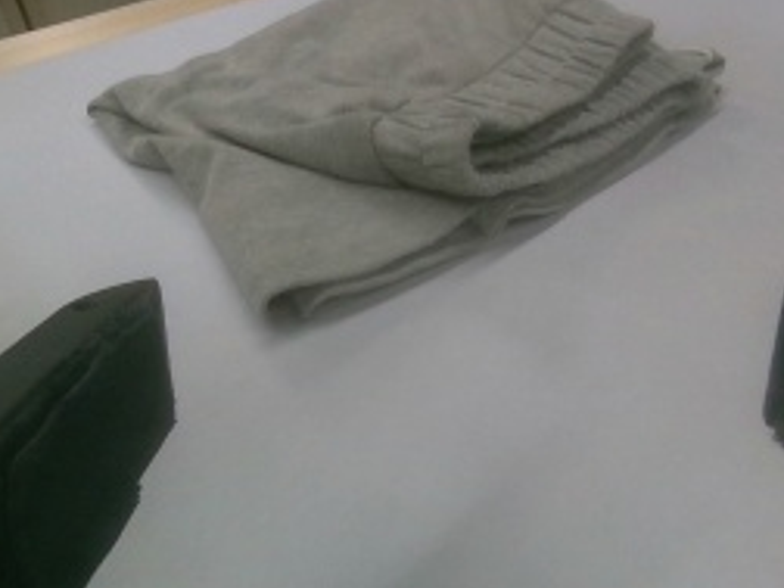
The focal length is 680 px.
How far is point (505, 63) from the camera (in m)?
0.281
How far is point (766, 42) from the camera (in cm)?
36.0
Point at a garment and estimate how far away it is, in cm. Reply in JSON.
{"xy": [412, 126], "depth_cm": 22.7}
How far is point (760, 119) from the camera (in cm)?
30.1
